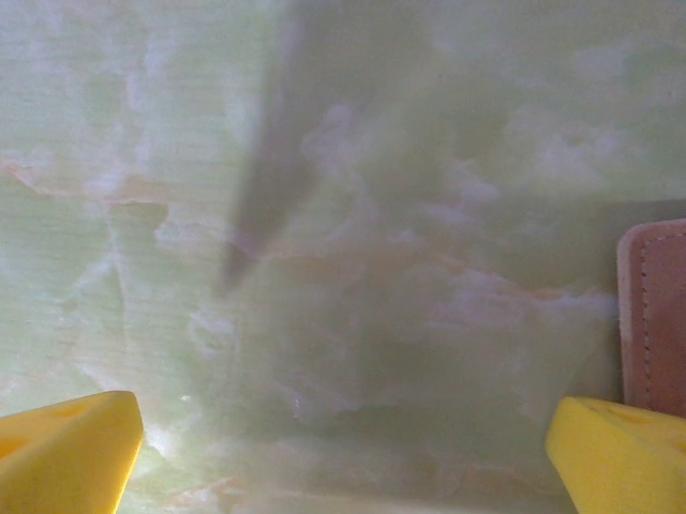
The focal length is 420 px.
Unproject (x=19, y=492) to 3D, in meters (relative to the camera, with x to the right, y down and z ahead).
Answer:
(-0.047, 0.034, 0.061)

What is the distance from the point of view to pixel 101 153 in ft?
0.326

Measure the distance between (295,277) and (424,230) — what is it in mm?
31

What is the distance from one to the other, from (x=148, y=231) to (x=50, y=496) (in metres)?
0.055

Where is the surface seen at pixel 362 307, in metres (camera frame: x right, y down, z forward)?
(0.004, 0.011, 0.095)

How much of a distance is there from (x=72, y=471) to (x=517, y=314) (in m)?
0.089

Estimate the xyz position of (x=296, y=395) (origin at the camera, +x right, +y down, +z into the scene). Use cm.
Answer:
(-1.1, 3.3, 10.0)

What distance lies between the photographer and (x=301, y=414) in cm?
10.0

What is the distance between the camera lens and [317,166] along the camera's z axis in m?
0.092

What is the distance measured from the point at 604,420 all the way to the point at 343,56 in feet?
0.284

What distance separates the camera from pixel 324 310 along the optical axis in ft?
0.315

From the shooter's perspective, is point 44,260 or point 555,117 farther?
point 44,260

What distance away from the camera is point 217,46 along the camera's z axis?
0.302 feet

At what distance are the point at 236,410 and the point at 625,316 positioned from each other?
9.0 centimetres

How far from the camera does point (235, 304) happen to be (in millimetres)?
99

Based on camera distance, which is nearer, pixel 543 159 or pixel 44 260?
pixel 543 159

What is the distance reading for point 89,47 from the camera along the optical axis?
3.80 inches

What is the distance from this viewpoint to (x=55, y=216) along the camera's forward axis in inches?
4.07

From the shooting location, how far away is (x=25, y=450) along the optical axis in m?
0.065

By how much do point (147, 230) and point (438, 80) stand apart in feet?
0.243
